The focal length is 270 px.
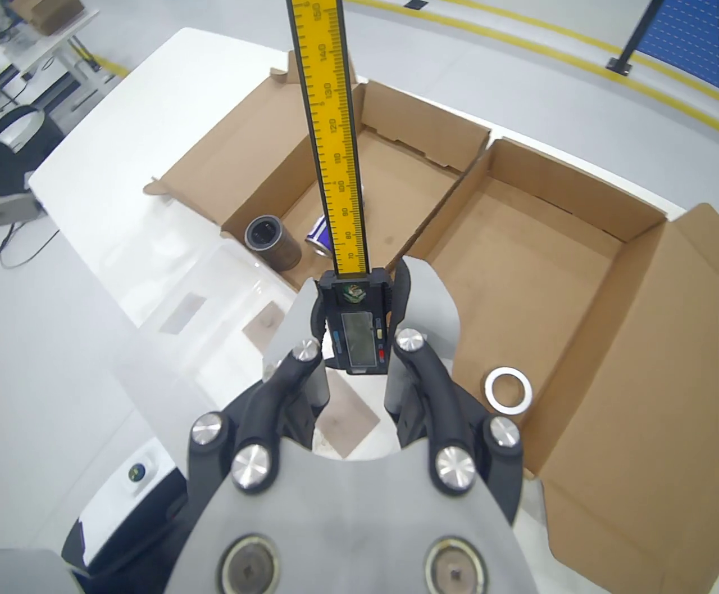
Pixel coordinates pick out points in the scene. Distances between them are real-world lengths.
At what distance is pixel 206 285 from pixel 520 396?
15.45 inches

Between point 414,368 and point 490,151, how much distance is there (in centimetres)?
37.6

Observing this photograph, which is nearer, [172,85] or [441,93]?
[172,85]

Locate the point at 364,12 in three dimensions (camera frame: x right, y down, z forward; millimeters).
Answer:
(50, -2155, 2012)

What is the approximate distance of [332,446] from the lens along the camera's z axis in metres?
0.31

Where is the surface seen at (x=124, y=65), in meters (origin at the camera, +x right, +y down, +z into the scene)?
(-2.240, -2.102, 2.334)

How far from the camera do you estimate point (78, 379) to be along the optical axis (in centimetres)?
120.8

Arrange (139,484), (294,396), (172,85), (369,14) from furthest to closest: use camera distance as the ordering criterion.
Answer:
(369,14) > (139,484) > (172,85) > (294,396)

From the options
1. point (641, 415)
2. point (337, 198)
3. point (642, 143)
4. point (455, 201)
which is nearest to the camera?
point (337, 198)

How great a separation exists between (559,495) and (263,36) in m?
3.11

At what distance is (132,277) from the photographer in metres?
0.44

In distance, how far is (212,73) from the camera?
591 millimetres

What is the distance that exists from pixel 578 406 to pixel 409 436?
248 mm

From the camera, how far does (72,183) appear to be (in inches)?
21.73

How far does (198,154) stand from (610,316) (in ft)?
2.19

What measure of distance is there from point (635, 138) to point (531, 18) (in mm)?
1067

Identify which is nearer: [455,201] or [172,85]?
[455,201]

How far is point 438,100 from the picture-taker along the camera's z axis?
154.8 centimetres

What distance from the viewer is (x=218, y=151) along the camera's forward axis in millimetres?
472

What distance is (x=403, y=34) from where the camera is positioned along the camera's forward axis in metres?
1.83

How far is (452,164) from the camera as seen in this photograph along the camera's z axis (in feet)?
1.28

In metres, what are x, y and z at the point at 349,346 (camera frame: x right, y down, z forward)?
(-0.004, 0.030, 0.131)
